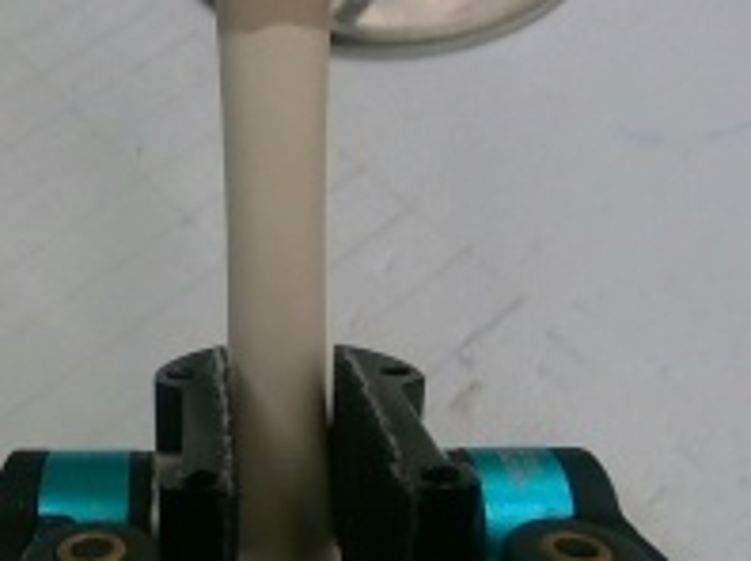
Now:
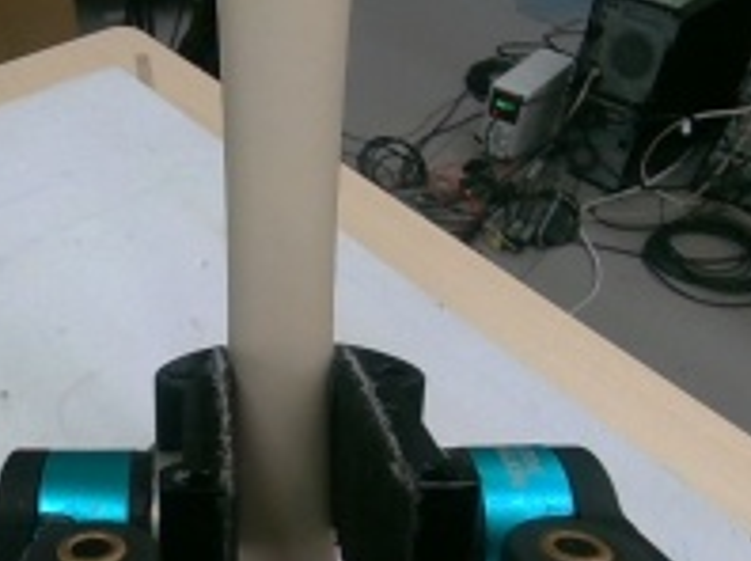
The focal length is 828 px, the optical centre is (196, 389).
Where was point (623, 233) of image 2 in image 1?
out of view
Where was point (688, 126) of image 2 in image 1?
out of view
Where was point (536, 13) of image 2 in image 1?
out of view
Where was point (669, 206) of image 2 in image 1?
out of view
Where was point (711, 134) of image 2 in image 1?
out of view
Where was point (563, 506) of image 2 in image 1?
on the gripper
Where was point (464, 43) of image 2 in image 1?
out of view
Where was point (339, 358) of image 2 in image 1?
on the gripper
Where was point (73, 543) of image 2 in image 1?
on the gripper
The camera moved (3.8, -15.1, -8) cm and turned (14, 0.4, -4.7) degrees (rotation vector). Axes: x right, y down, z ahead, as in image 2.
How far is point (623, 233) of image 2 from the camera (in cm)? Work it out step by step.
Match in image 1: out of view, so can't triangulate
Depth by eye: about 155.8 cm
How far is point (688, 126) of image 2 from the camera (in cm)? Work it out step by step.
Match in image 1: out of view, so can't triangulate
Depth by eye: about 147.5 cm
